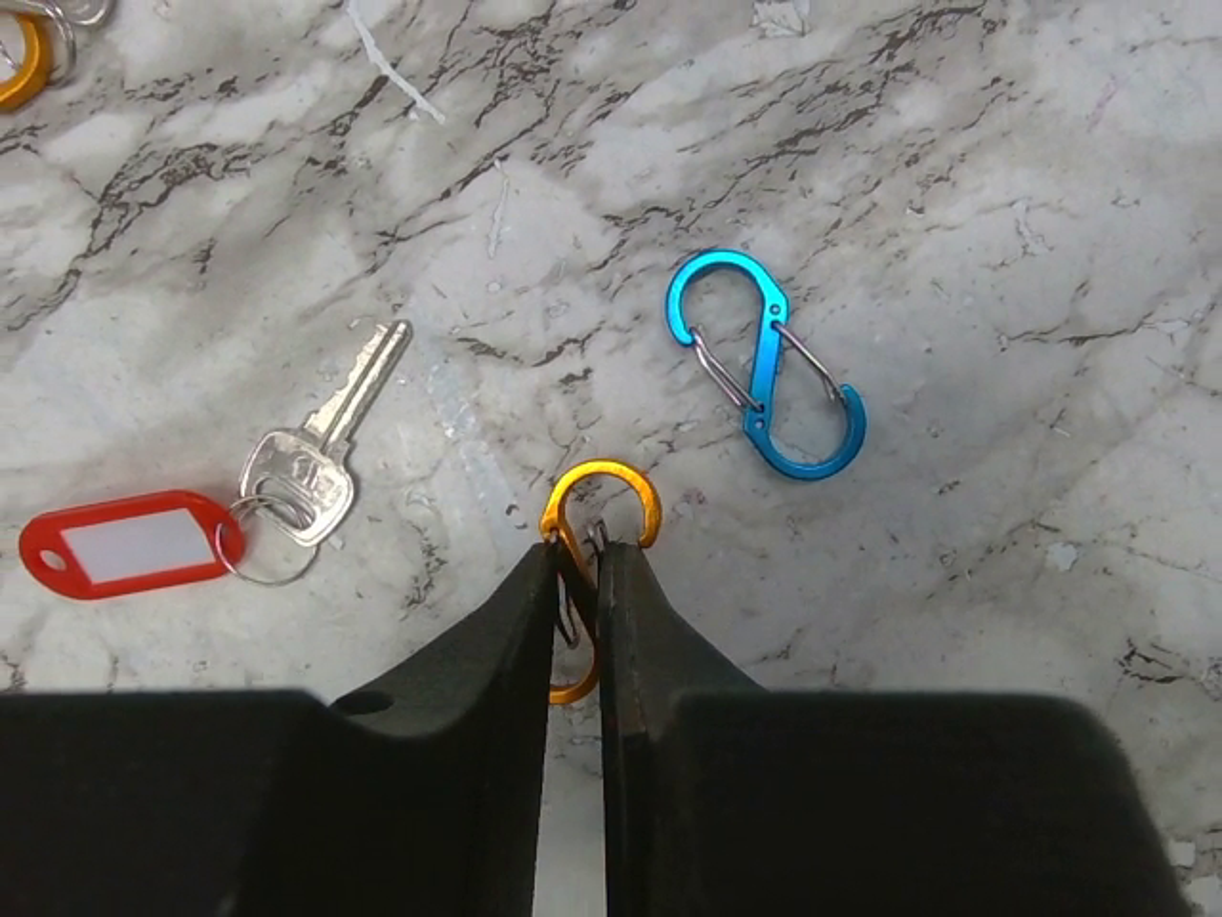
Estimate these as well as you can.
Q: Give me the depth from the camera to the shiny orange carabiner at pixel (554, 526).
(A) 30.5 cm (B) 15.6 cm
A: B
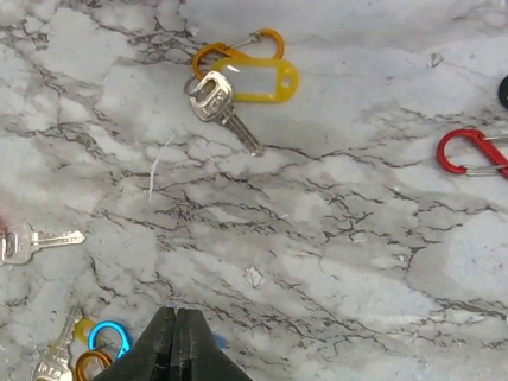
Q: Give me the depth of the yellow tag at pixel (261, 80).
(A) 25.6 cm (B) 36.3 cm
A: A
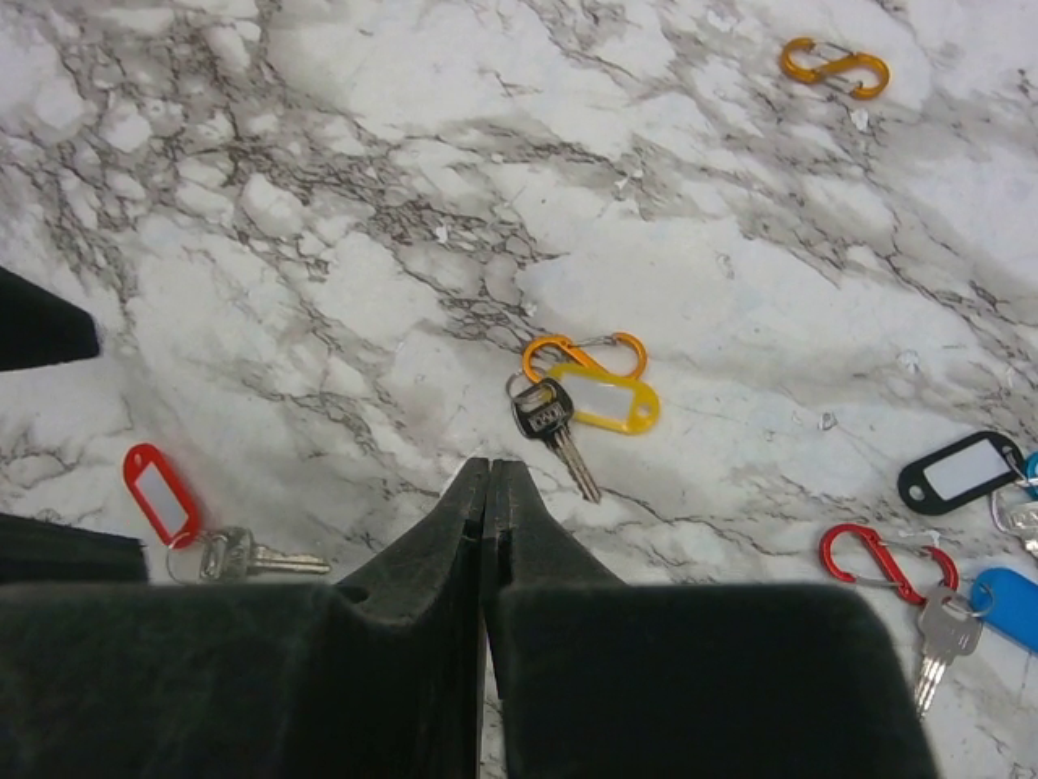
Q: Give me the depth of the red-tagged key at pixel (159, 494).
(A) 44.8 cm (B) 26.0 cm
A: B
